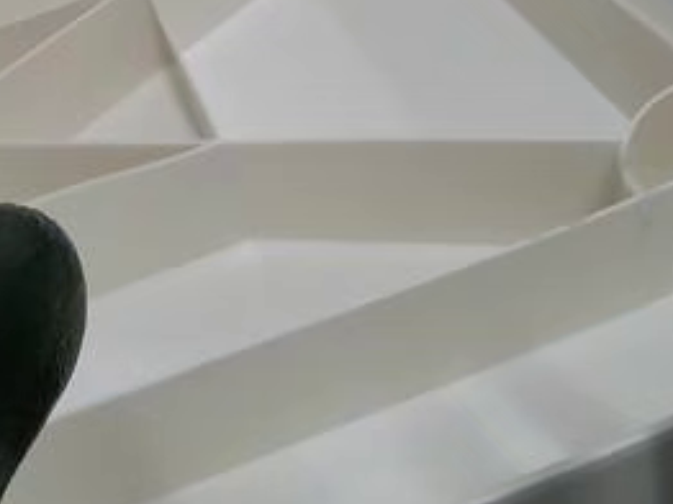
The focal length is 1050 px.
The depth of the surface at (630, 150) is 22.0cm.
The distance from the camera to the surface at (453, 284) is 18.9cm.
The scene depth at the surface at (37, 327) is 8.8cm.
Along the camera's viewing axis, the surface at (568, 502) is 17.1cm out.
Taking depth into account, the surface at (568, 502) and the surface at (630, 150) are 8.2cm apart.
